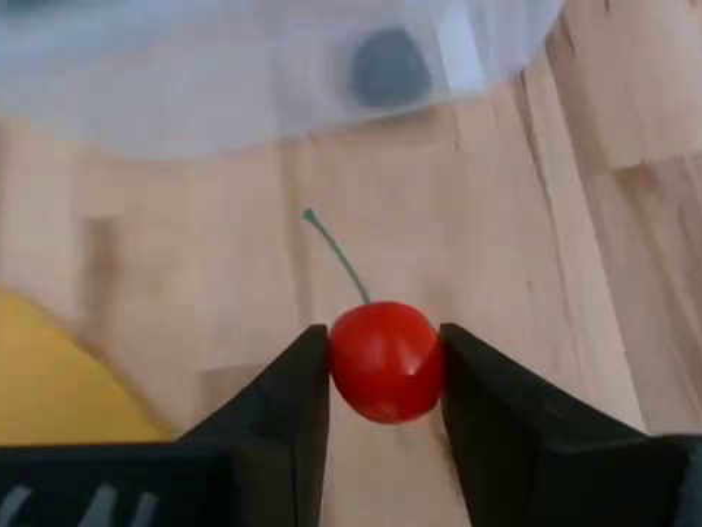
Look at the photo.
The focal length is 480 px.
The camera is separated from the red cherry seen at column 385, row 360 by 3.6 inches.
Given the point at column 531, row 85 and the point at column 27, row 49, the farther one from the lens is the point at column 27, row 49.
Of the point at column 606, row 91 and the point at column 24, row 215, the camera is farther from the point at column 24, row 215.
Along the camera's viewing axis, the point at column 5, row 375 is 6.6 inches out.
